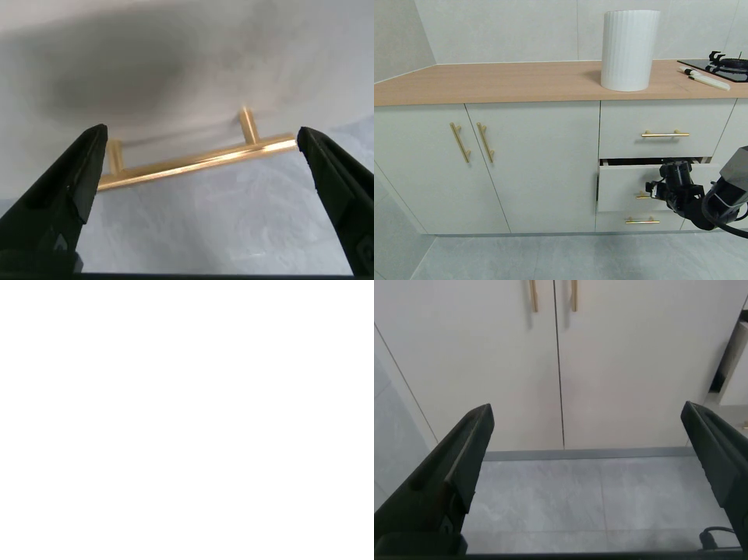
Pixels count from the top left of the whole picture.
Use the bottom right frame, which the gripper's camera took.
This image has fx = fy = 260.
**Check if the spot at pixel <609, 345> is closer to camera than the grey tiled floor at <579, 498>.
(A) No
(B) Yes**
(B)

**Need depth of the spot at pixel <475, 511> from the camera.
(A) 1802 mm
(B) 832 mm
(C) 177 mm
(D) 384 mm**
(B)

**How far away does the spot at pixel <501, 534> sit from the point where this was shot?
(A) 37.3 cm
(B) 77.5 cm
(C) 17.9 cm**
(B)

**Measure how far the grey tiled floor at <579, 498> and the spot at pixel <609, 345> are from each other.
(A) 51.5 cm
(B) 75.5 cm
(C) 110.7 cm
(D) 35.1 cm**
(A)

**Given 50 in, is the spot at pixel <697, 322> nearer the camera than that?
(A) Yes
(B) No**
(A)

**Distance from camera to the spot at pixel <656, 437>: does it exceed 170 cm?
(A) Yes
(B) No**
(B)

